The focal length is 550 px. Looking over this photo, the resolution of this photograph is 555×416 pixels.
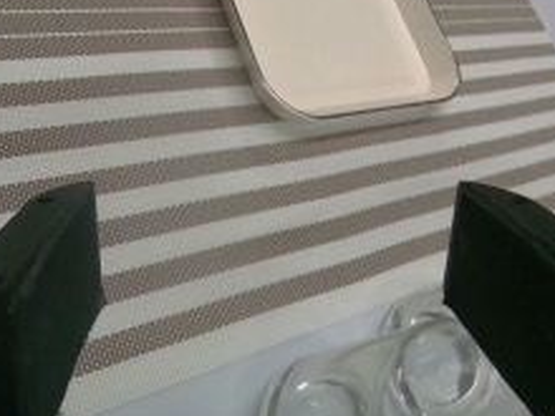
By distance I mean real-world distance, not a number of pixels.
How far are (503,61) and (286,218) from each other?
0.812 feet

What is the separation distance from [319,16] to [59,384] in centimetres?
29.3

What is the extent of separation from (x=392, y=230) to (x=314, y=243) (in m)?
0.053

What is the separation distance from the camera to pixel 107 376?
203mm

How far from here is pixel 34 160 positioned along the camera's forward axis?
214 millimetres

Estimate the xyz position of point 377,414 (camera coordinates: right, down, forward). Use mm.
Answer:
(45, 95, 260)

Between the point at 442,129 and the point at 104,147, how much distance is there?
0.219 m

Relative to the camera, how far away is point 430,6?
14.25 inches

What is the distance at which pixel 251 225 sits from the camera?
25.8cm

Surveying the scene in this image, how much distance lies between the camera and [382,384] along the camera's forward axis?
266 mm

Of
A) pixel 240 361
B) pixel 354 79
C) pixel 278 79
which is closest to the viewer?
pixel 240 361

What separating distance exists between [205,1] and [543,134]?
0.267m

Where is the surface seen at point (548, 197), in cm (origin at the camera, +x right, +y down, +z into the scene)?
(18.1, -0.7, 38.8)

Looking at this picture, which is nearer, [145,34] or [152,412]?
[152,412]

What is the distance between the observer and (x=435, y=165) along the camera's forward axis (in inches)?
13.40

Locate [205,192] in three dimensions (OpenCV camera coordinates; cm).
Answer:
(-3.4, -0.7, 25.1)

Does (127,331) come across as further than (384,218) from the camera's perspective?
No

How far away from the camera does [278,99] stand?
0.882ft

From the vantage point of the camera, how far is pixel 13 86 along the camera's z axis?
219 millimetres

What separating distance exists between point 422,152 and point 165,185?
0.169 m

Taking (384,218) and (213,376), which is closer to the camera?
(213,376)

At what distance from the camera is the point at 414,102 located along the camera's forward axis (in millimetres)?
323

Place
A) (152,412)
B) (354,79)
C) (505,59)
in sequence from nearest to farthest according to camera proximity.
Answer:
(152,412) → (354,79) → (505,59)
